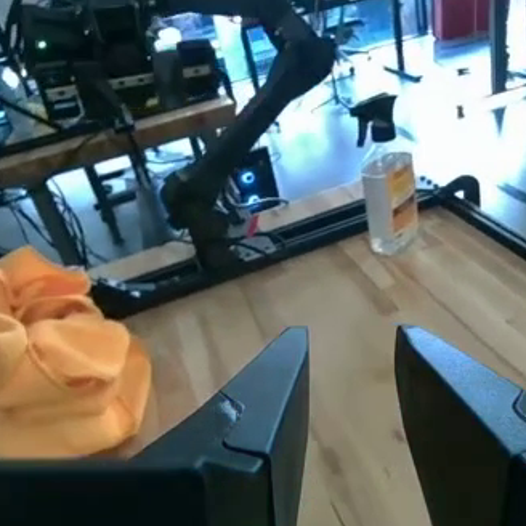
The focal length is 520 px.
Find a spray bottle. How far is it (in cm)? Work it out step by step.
Pixel: (387, 172)
Opposite edges: (375, 96), (399, 249)
Apparent span = sqrt((399 - 375)^2 + (249 - 96)^2) = 155 px
True span ≈ 21.9 cm
Depth = focal length * true span / apparent span = 520 * 21.9 / 155 = 73.5 cm
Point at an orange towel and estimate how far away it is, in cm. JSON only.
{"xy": [16, 369], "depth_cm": 45.8}
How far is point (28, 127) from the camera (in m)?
1.91
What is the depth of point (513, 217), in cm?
239.1
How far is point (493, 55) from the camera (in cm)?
376.4
